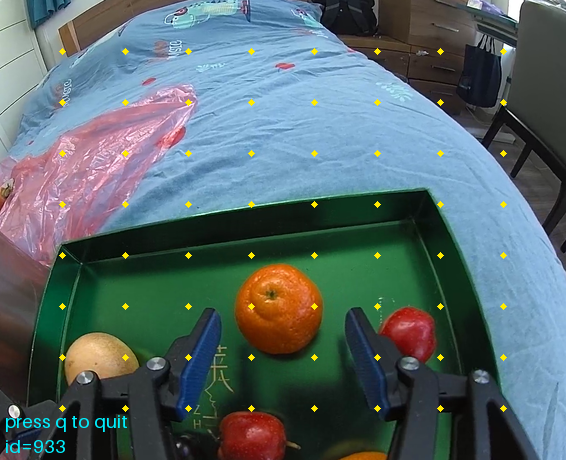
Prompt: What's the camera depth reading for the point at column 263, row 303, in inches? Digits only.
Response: 4.4

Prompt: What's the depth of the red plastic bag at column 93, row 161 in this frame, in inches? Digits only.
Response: 11.2

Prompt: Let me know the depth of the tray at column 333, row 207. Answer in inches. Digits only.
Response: 6.4

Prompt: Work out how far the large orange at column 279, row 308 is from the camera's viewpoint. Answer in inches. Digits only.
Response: 4.3

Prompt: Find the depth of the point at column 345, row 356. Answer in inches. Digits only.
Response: 4.9

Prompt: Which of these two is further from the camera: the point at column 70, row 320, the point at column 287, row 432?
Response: point at column 70, row 320

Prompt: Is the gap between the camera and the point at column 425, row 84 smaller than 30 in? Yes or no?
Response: No.

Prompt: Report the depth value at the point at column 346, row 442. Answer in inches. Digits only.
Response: 3.8

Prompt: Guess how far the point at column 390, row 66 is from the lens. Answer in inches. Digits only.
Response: 43.1

